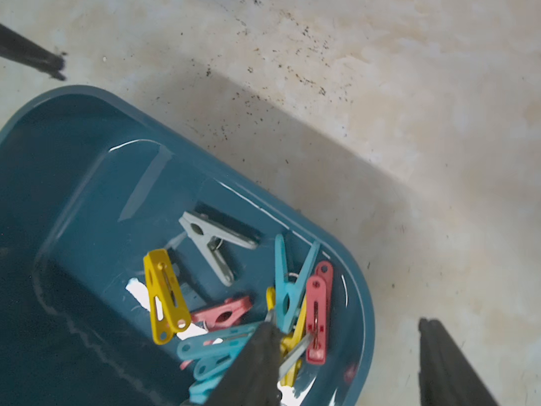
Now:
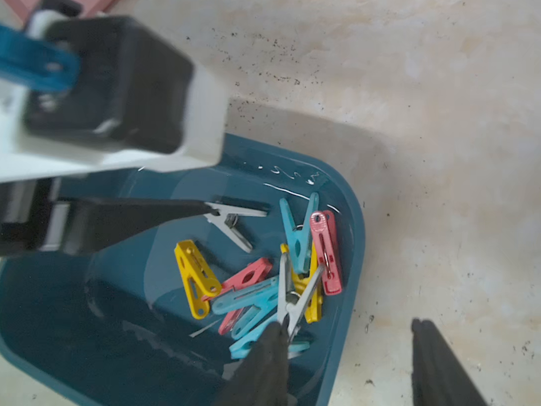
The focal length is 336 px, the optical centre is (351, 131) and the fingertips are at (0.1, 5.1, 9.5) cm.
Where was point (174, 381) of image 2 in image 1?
out of view
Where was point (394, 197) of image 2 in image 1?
[404, 268]
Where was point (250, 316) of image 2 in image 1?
[218, 364]
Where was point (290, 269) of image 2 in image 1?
[273, 325]
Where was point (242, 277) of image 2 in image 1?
[216, 315]
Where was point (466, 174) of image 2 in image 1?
[490, 266]
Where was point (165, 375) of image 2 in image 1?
[111, 400]
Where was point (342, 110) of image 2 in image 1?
[368, 144]
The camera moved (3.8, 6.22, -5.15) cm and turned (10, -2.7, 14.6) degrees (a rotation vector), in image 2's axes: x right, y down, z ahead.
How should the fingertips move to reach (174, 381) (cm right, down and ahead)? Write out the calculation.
Same point in image 1: out of view, so can't triangulate
Estimated depth ≈ 23.8 cm
Right of the camera ≈ -12.6 cm
Down from the camera ≈ 16.5 cm
Offset = (right, down, depth) − fingertips = (-12.6, 16.5, 23.8) − (0.1, 5.1, 9.5) = (-12.7, 11.4, 14.3) cm
Would the fingertips close on that exact spot? no
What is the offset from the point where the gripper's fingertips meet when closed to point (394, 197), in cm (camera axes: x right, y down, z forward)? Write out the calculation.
Same point in image 1: (404, 268)
Lens distortion: small
With the camera's turn undone = (404, 268) rotated by (-10, 2.7, -14.6) degrees = (470, 321)
Shift in y = 321 − 197 = 124 px
Pixels from centre = 321 − 131 = 190 px
Depth = (focal length × move down − pixels from centre × move ahead) / shift = (336 × 6.22 − 190 × (-5.15)) / 124 = (2089.92 − (-978.5)) / 124 = 3068.42 / 124 = 24.7 cm
Right of the camera ≈ 3.1 cm
Down from the camera ≈ 4.5 cm
Offset = (right, down, depth) − fingertips = (3.1, 4.5, 24.7) − (0.1, 5.1, 9.5) = (3.0, -0.6, 15.2) cm
Would the fingertips close on that exact spot? no
